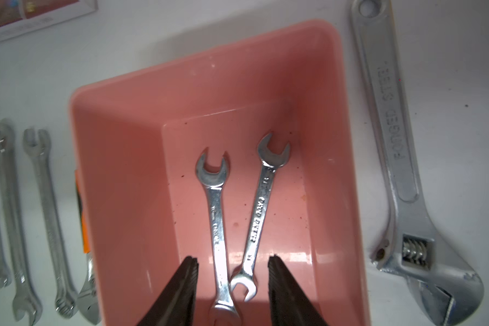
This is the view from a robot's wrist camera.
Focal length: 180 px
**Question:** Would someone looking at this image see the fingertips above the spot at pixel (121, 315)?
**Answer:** Yes.

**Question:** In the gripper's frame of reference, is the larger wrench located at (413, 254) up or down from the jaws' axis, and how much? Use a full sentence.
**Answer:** You'd move 40 millimetres down.

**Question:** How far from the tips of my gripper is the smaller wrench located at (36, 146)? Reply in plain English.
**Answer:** Distance from the fingertips to the smaller wrench located at (36, 146): 285 millimetres.

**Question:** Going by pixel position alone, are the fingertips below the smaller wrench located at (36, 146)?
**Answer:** Yes.

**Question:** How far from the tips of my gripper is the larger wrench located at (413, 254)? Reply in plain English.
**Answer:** Distance from the fingertips to the larger wrench located at (413, 254): 160 millimetres.

